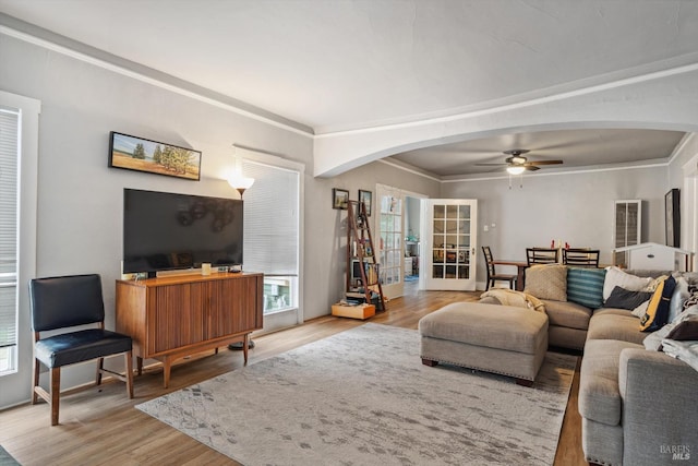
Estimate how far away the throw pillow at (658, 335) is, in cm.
228.9
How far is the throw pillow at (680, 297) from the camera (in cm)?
297.3
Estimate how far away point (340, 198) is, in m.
5.95
